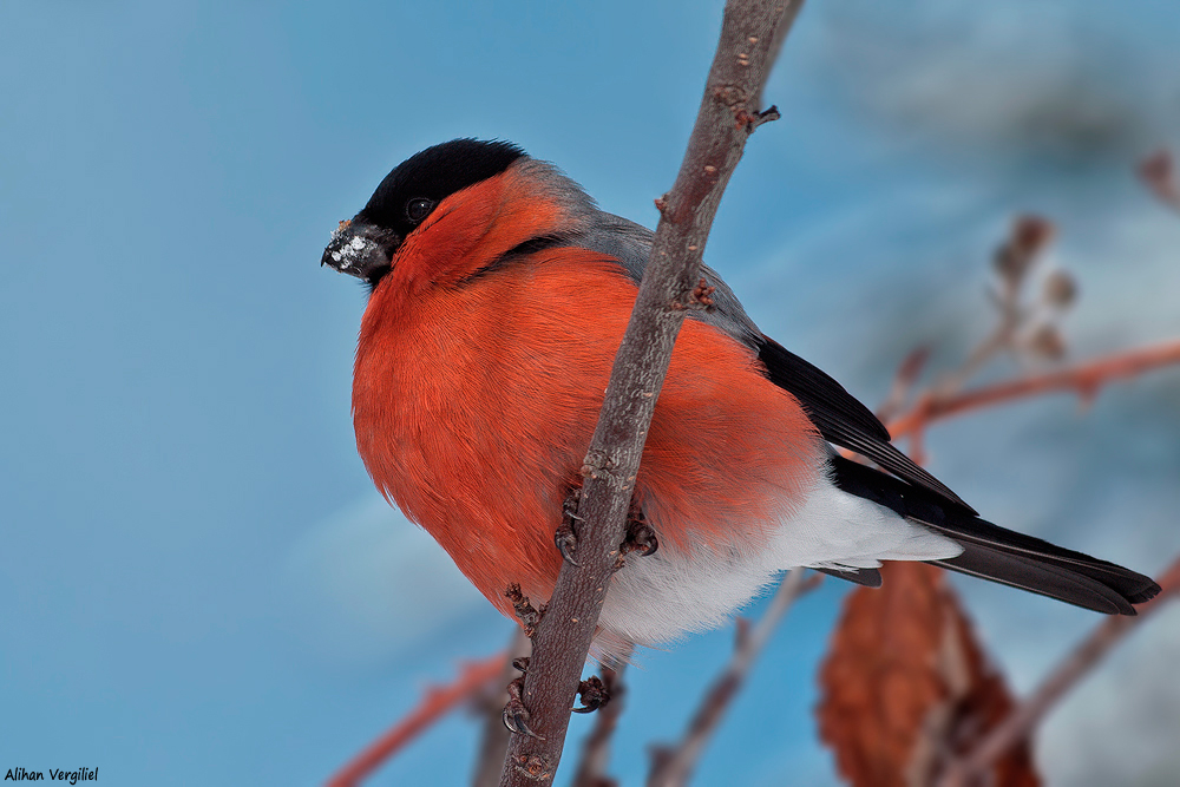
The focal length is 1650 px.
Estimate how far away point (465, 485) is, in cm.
26.1
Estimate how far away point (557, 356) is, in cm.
25.6
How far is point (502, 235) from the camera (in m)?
0.282
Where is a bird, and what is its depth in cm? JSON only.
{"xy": [716, 427], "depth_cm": 26.2}
